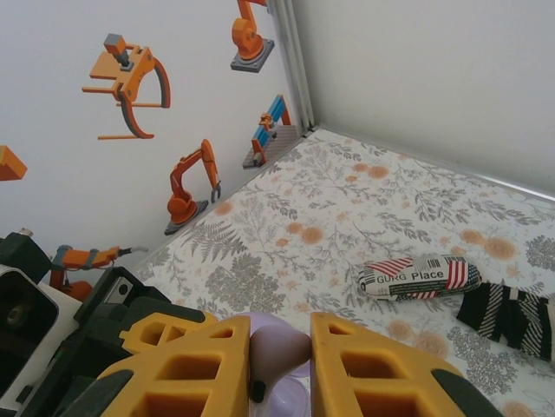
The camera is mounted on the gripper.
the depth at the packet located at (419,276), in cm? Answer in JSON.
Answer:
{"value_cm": 47.4}
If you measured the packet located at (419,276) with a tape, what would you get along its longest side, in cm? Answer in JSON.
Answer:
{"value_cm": 16.4}
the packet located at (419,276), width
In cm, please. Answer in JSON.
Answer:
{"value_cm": 6.1}
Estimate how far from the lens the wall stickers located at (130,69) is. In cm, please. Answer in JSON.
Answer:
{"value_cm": 59.7}
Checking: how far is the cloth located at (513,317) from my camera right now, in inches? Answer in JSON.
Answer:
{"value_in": 16.8}
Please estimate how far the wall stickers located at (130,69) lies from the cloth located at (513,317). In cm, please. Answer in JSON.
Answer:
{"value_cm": 69.6}
